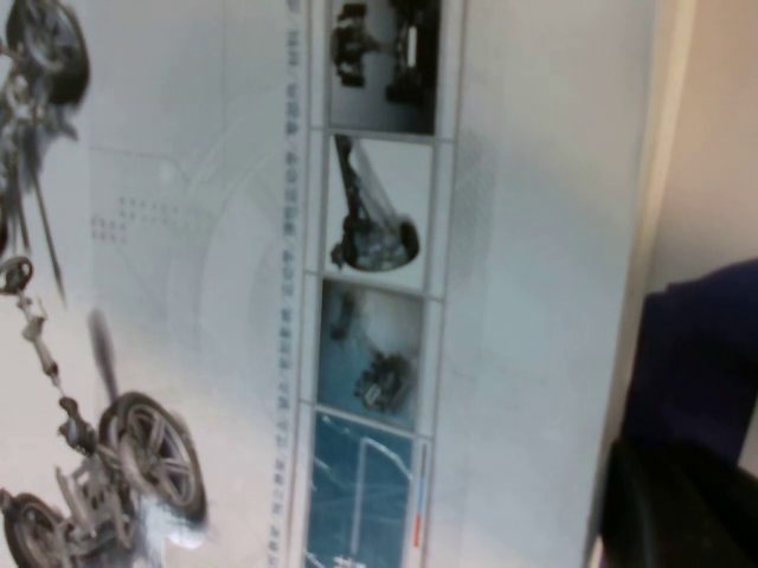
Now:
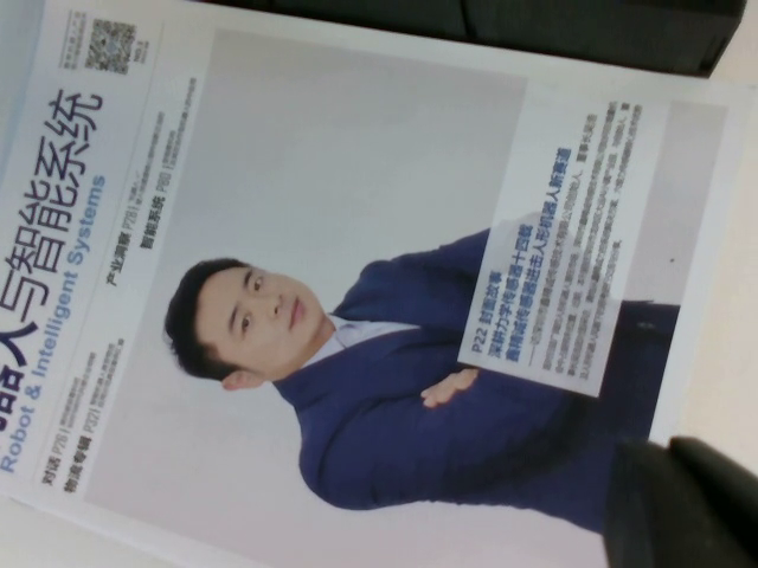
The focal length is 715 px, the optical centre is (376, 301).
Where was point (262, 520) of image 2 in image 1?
out of view
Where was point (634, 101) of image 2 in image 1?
out of view
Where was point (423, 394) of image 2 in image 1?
out of view
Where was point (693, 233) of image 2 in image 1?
out of view
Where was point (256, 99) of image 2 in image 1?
out of view
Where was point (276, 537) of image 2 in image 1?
out of view
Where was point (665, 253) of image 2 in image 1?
out of view
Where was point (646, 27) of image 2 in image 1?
out of view
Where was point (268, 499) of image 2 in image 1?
out of view
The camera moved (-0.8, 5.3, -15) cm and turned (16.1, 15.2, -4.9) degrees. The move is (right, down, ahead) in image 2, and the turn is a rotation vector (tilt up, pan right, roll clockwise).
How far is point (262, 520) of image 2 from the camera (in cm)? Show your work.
Same point in image 1: out of view, so can't triangulate
Depth by eye: about 27.6 cm
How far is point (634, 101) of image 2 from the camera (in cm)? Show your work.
Same point in image 1: out of view, so can't triangulate
Depth by eye: about 26.1 cm
